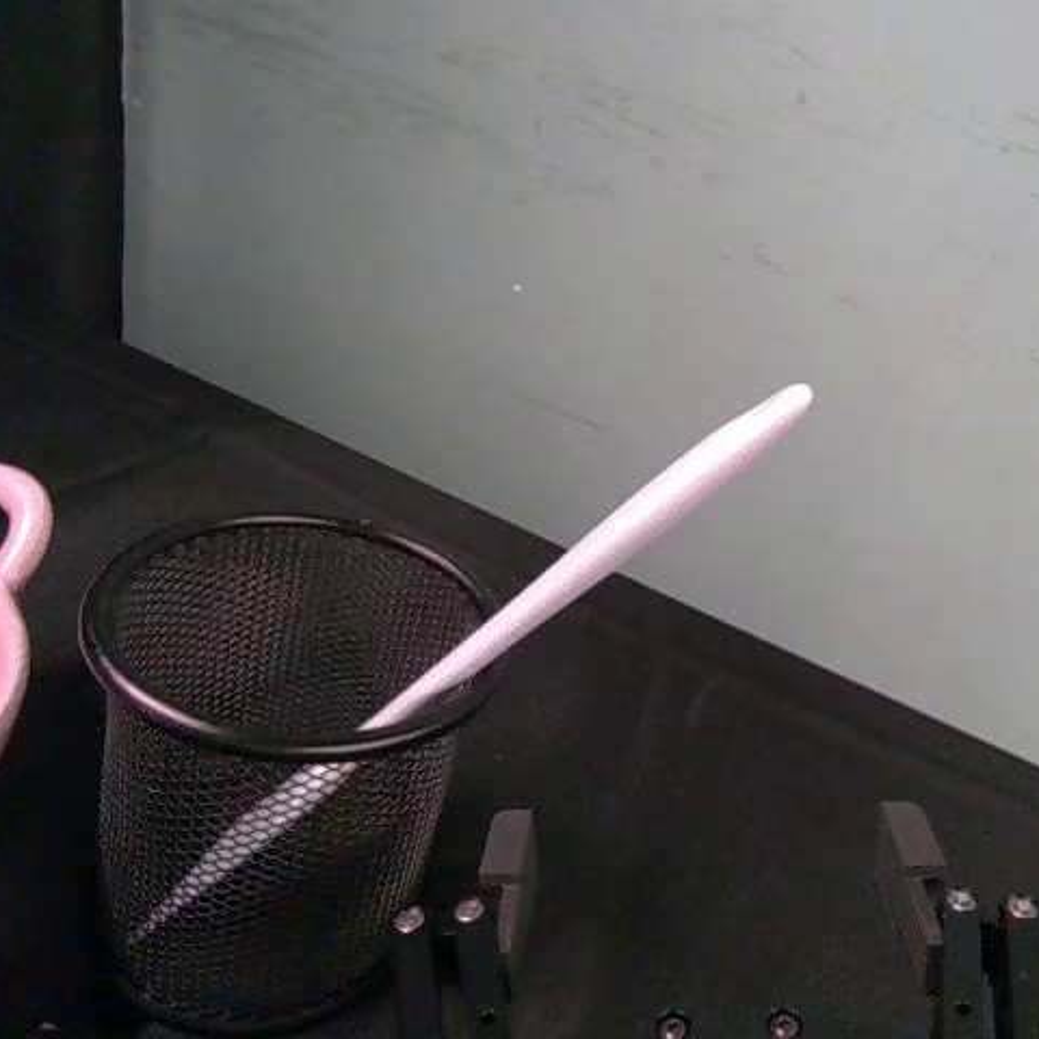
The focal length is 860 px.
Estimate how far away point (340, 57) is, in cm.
71.2
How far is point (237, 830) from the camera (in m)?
0.171
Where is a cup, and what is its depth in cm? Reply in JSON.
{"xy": [371, 869], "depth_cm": 19.4}
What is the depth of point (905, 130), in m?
0.606
